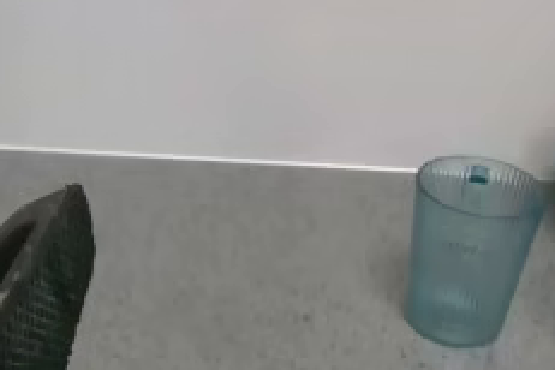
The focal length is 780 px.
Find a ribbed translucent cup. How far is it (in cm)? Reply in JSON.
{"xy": [474, 277], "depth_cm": 49.3}
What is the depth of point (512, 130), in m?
0.726
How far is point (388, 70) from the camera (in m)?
0.696
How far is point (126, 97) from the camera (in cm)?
70.9
